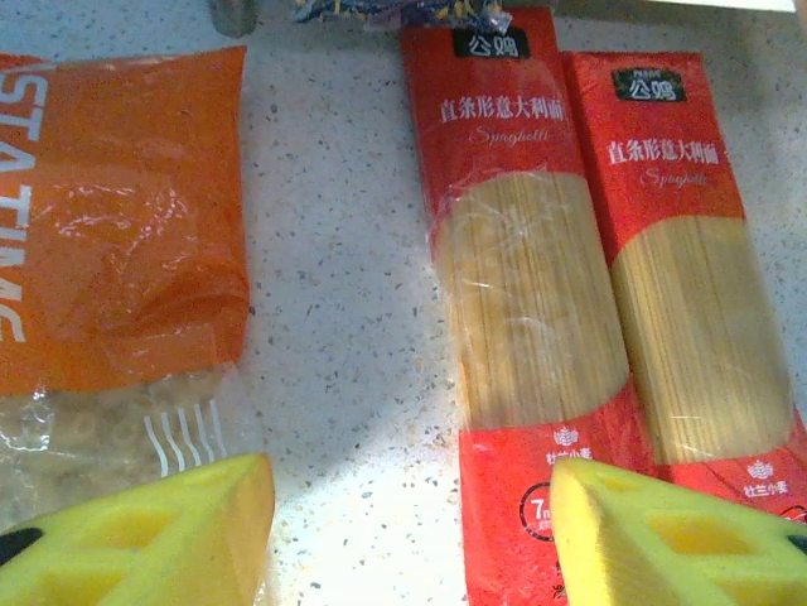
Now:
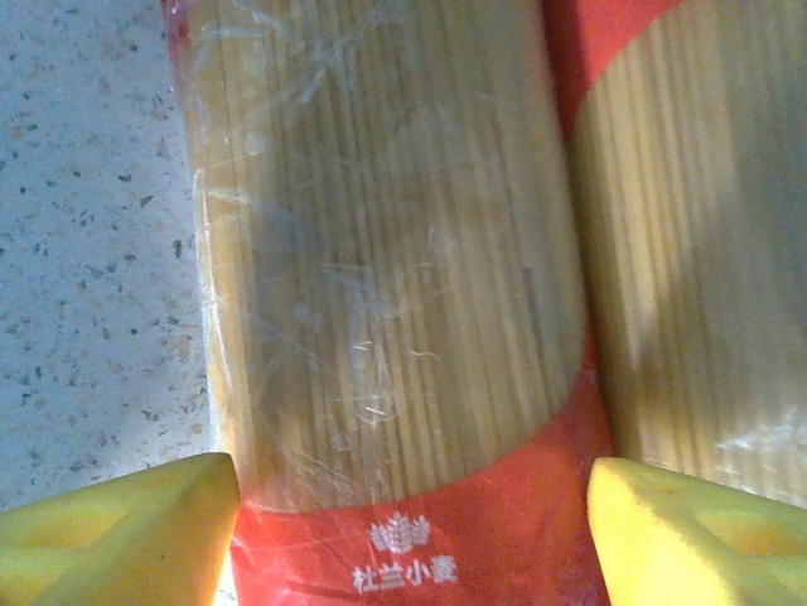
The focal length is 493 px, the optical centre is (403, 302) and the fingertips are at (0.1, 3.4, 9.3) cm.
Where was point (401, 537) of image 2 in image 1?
[567, 438]
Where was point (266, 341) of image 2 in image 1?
[499, 347]
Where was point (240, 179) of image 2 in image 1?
[481, 277]
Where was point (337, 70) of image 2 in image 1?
[526, 236]
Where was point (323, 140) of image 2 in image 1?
[521, 263]
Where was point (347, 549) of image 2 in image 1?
[543, 444]
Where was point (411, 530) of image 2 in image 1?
[570, 435]
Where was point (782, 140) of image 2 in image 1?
[697, 279]
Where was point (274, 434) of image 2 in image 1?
[507, 389]
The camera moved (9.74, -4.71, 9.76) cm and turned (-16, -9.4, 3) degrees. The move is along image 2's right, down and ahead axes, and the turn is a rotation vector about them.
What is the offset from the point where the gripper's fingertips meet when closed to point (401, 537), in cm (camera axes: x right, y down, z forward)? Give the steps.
In image 1: (567, 438)
Lens distortion: small
Without the rotation = (567, 438) rotated by (16, 9.4, -3) degrees = (659, 290)
Shift in x = 659 - 401 = 258 px
Pixels from centre = 659 - 403 = 256 px
Depth = (focal length × move right - pixels from centre × move ahead) / shift = (493 × 9.74 - 256 × 9.76) / 258 = (4801.82 - 2498.56) / 258 = 2303.26 / 258 = 8.9 cm
Right of the camera = (x - centre x) × depth / focal length = (401 - 403) × 8.9 / 493 = 0.0 cm
Down from the camera = (y - centre y) × depth / focal length = (537 - 302) × 8.9 / 493 = 4.2 cm
Offset = (right, down, depth) - fingertips = (0.0, 4.2, 8.9) - (0.1, 3.4, 9.3) = (-0.1, 0.8, -0.4) cm
If I closed now, would that point be between the fingertips? yes
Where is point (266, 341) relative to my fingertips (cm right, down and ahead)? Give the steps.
In image 1: (499, 347)
Lens distortion: small
Without the rotation = (499, 347) rotated by (16, 9.4, -3) degrees = (588, 199)
Shift in x = 588 - 266 = 322 px
Pixels from centre = 588 - 403 = 185 px
Depth = (focal length × move right - pixels from centre × move ahead) / shift = (493 × 9.74 - 185 × 9.76) / 322 = (4801.82 - 1805.6) / 322 = 2996.22 / 322 = 9.3 cm
Right of the camera = (x - centre x) × depth / focal length = (266 - 403) × 9.3 / 493 = -2.6 cm
Down from the camera = (y - centre y) × depth / focal length = (341 - 302) × 9.3 / 493 = 0.7 cm
Offset = (right, down, depth) - fingertips = (-2.6, 0.7, 9.3) - (0.1, 3.4, 9.3) = (-2.7, -2.7, 0.0) cm
If I closed now, would that point be between the fingertips? no
